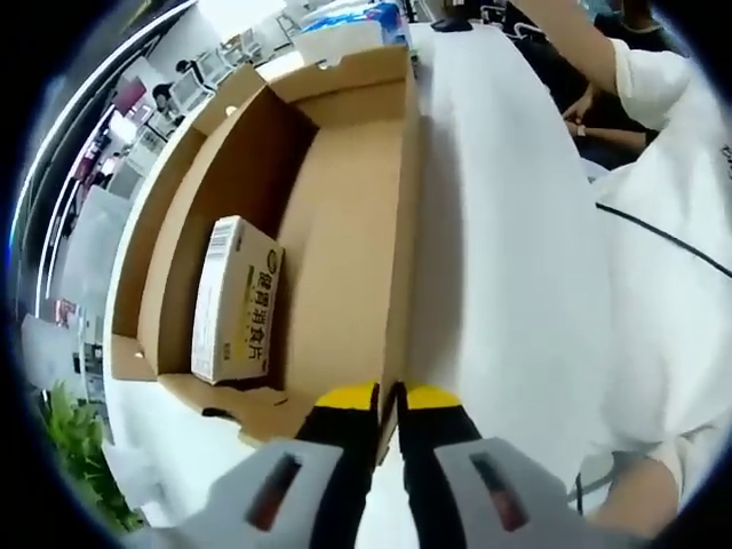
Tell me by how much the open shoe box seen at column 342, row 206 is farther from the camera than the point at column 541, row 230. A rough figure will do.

approximately 4 cm

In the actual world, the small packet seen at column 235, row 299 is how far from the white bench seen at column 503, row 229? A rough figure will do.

approximately 21 cm

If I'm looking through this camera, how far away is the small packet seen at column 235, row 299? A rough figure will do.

approximately 15 cm

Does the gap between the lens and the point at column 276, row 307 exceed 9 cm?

yes

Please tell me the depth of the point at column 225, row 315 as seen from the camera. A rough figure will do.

approximately 14 cm

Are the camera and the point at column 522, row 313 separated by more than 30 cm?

no

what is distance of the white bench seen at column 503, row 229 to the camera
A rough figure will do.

approximately 17 cm

